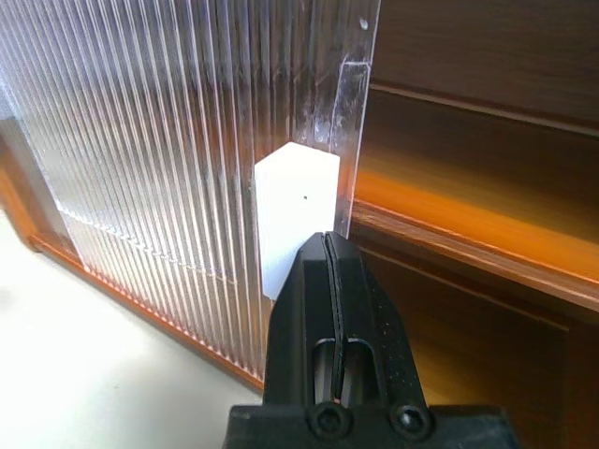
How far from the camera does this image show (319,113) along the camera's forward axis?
106mm

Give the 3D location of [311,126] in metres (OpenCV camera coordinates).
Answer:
(0.005, -0.029, 0.109)

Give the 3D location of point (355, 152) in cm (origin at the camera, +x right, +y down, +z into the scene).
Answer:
(1.7, -2.0, 10.6)

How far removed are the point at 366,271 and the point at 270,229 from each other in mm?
30

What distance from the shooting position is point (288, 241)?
0.105 m

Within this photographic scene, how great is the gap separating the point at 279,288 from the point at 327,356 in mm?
43

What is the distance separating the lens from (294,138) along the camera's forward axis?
0.375ft

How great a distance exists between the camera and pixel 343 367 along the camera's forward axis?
7.2 centimetres

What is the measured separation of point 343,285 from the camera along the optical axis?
81 millimetres

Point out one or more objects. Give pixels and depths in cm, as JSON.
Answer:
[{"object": "white handle", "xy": [293, 208], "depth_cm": 10.0}]

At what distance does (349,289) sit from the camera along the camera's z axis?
80 mm

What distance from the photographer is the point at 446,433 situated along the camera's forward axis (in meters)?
0.058

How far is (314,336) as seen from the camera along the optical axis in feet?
0.231

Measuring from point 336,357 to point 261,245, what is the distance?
4.4cm

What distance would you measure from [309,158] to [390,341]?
0.183 ft
